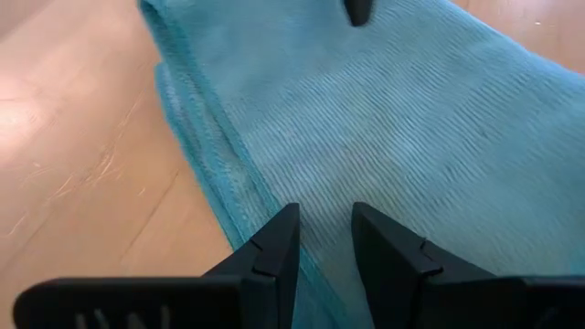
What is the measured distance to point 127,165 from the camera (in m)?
0.14

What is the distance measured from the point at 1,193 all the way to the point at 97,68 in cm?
8.5

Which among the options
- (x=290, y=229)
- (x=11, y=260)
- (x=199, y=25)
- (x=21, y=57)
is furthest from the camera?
(x=21, y=57)

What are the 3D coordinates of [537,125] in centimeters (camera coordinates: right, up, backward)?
(10.1, 1.7, -12.2)

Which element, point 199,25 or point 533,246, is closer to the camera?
point 533,246

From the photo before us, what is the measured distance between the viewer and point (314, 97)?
0.14 metres

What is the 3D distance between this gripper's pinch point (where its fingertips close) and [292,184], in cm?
2.3

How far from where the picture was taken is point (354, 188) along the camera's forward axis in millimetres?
123

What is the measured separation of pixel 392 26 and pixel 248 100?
3.31 inches

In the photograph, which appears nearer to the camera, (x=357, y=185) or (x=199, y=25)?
(x=357, y=185)

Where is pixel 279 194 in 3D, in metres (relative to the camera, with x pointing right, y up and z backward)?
(-0.007, -0.011, -0.124)

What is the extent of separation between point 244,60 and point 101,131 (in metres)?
0.09

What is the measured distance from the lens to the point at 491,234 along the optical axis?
11.0cm

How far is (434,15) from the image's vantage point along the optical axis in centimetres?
14.9

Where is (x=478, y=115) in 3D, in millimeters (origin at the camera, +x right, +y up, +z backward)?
(80, 23, -128)

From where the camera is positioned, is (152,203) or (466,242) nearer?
(466,242)

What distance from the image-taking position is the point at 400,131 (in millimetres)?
131

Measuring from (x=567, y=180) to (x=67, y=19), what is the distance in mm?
307

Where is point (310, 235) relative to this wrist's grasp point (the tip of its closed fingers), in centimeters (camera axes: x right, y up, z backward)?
(-0.4, -0.8, -0.6)

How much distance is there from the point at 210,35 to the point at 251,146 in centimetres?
7.9

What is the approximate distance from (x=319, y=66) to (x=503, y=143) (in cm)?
9.1

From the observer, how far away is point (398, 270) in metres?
0.07

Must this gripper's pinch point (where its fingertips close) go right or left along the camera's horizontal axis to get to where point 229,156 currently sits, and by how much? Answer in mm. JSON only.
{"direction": "left", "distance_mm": 40}

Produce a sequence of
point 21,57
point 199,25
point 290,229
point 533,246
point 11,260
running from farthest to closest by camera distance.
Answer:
point 21,57 > point 199,25 > point 11,260 > point 533,246 > point 290,229

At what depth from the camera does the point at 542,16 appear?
0.522ft

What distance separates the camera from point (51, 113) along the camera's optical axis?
168 millimetres

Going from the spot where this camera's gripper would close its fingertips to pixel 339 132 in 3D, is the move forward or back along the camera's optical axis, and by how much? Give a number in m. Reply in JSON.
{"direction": "forward", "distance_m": 0.024}
